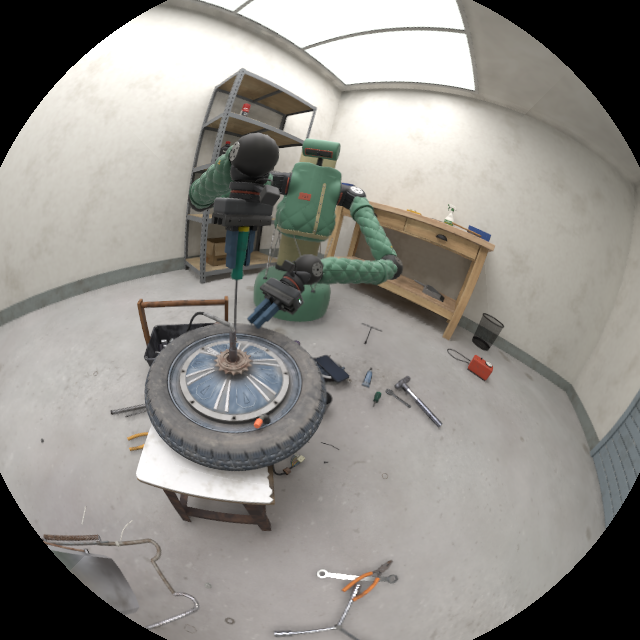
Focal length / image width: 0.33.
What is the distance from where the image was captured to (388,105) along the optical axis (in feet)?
5.180

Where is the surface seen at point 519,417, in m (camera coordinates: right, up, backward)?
(1.297, -0.634, -0.849)

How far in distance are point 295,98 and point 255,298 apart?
1.888m

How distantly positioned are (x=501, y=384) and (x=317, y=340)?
1.434 meters

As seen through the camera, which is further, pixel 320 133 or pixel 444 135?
pixel 320 133

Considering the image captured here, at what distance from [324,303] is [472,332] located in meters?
1.726

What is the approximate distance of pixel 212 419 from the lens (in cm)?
30.0

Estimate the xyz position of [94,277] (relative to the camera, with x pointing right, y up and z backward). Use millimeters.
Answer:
(-1803, 340, -995)

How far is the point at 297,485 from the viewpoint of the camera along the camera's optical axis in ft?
1.629

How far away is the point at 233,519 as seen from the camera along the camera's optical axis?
309mm

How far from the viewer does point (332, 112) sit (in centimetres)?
194.3

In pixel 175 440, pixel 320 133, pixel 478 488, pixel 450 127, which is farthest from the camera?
pixel 320 133

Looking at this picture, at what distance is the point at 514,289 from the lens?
4.965 feet

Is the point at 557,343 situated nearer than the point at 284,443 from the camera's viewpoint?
No

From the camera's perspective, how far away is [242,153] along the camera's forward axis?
255 millimetres

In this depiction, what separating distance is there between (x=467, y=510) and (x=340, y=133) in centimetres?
360.0

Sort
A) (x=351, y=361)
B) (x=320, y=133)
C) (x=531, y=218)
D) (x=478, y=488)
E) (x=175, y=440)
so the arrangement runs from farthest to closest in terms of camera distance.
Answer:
(x=320, y=133), (x=531, y=218), (x=351, y=361), (x=478, y=488), (x=175, y=440)

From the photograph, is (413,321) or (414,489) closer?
(414,489)

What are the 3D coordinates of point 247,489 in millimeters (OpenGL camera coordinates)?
(-114, -265, -247)

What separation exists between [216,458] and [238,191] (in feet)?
1.381

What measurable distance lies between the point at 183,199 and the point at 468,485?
2.595 metres

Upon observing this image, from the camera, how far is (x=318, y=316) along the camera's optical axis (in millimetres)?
1374

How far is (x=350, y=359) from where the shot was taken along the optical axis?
110.9cm
